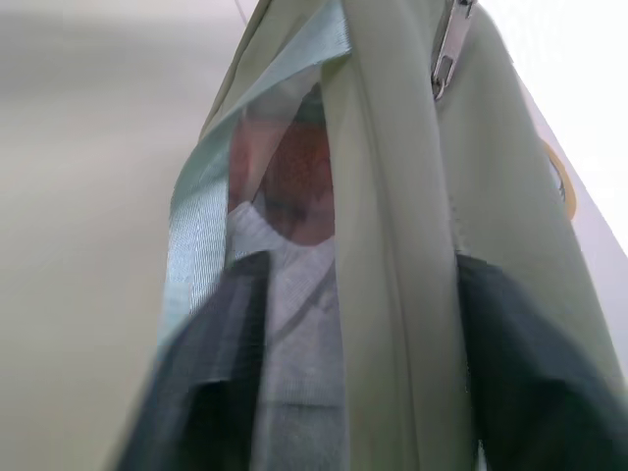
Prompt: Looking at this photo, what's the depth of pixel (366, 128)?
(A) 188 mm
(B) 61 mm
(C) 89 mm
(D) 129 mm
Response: C

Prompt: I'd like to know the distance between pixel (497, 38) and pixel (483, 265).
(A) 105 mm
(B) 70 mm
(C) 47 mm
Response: A

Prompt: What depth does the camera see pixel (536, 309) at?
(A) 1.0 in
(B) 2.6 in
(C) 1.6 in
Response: B

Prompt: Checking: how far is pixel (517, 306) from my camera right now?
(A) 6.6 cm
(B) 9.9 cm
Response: A

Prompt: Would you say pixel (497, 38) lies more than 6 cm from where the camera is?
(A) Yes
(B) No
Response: A

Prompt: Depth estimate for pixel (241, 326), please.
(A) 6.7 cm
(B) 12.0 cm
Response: A

